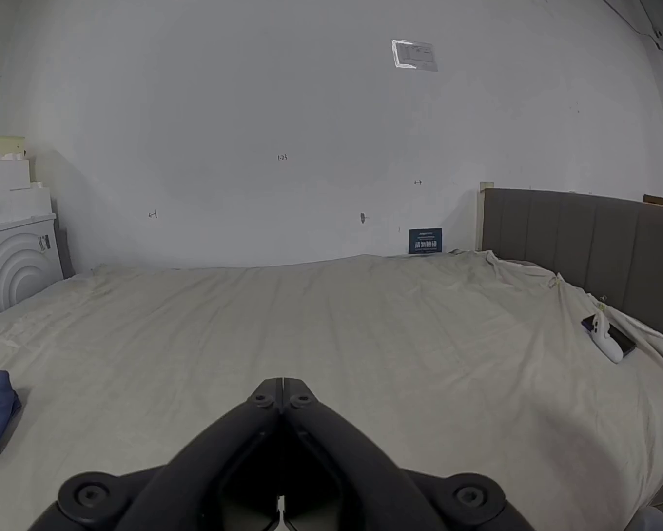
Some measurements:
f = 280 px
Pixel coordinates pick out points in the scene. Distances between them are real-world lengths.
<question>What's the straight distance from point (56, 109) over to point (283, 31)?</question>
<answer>around 135.3 cm</answer>
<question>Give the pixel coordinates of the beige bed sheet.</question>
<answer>(266, 330)</answer>
